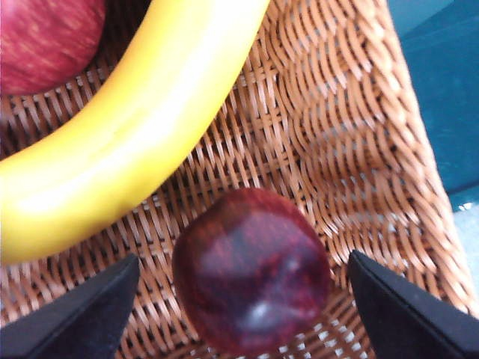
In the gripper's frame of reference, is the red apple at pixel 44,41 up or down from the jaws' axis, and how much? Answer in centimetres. 7.4 up
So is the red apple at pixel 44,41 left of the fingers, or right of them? left
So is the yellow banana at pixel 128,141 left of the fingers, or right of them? left
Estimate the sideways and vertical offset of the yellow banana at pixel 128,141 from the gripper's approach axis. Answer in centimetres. 4.4 to the left / 4.0 up
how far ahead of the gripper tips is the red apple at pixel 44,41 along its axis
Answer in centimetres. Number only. 1.8
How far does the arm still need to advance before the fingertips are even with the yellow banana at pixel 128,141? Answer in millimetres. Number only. 17
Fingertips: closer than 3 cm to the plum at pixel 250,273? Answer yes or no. yes
